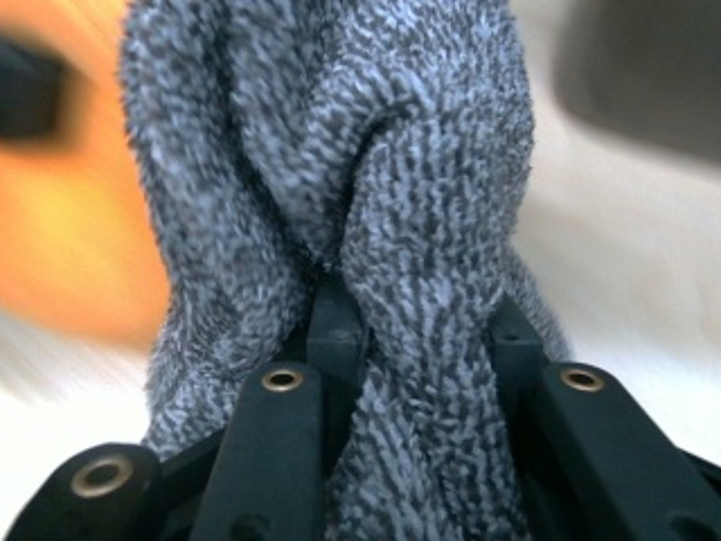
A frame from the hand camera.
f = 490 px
Q: Depth to the grey fabric at column 379, row 170, please. Report lengths in m. No need to be exact.
A: 0.07 meters
Q: i need the depth for point column 68, row 107
Report lengths in m. No need to be exact.
A: 0.09 meters
Q: Camera-to-point column 294, row 89 range (m)? No need to be exact.
A: 0.07 meters
Q: Could you estimate how far point column 390, row 476 is from the camera (m)? No need to be exact.
A: 0.07 meters
